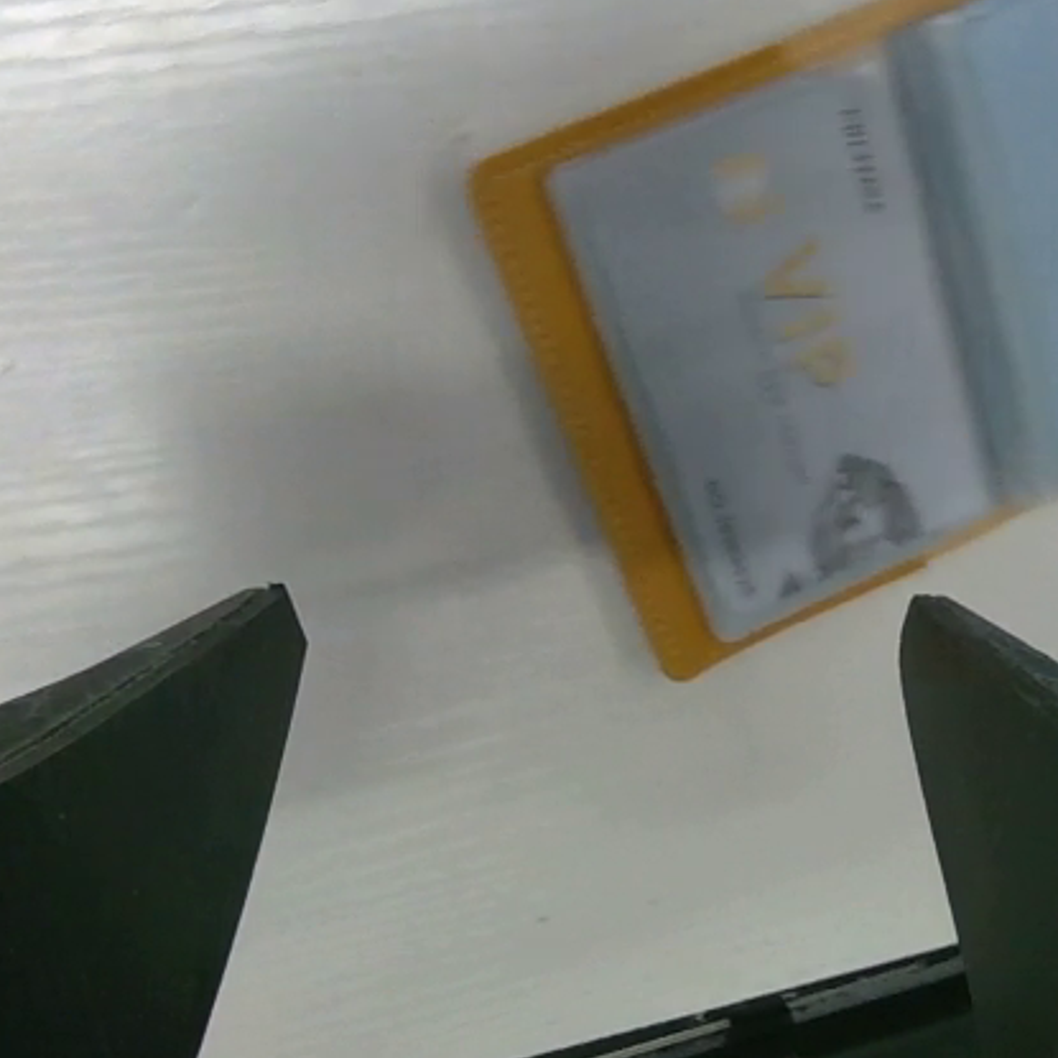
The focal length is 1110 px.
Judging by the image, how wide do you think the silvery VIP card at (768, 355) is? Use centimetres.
6.0 cm

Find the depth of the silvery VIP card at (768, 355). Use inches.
7.7 in

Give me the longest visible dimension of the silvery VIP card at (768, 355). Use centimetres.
9.2 cm

